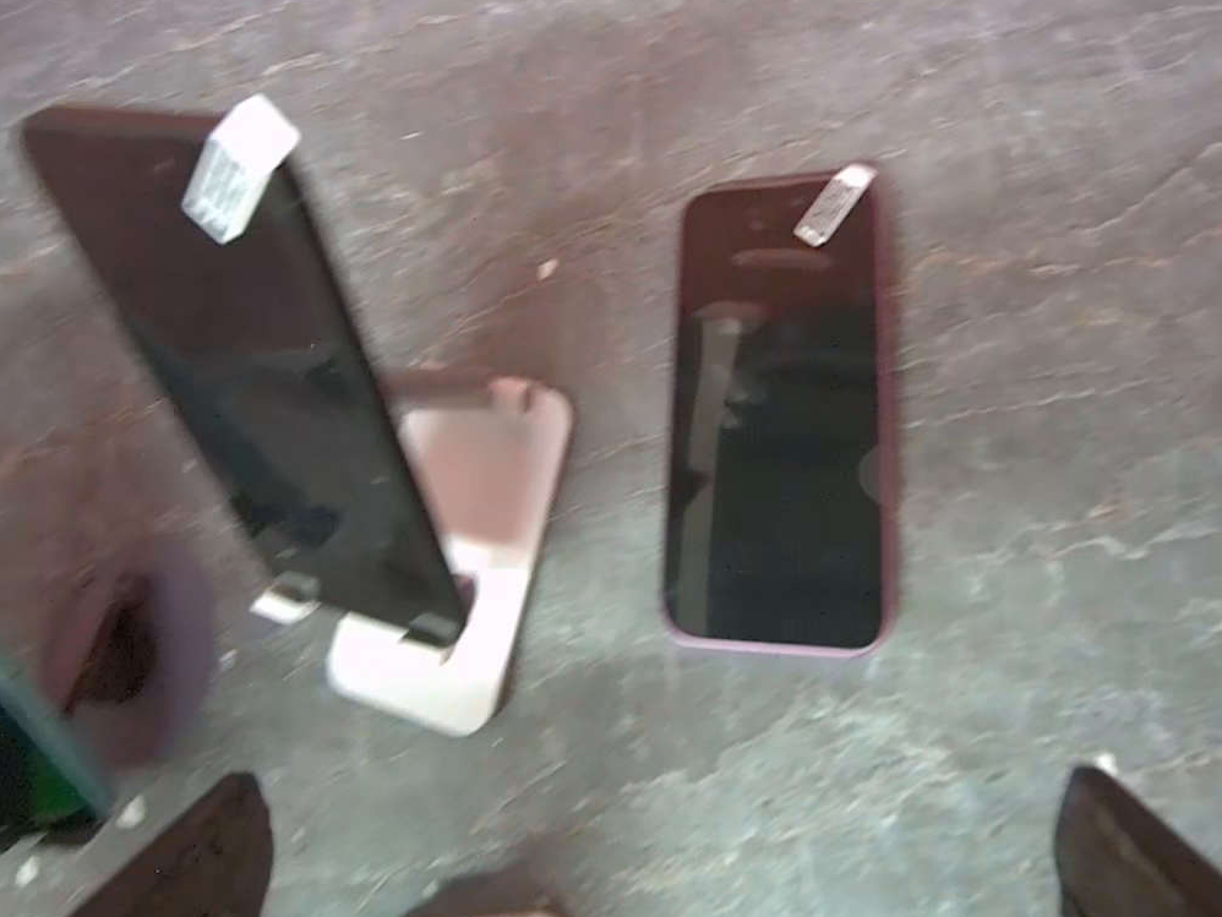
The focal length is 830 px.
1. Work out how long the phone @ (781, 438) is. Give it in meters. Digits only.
0.148
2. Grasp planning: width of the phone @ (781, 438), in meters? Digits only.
0.070
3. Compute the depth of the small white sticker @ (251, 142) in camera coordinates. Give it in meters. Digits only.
0.146
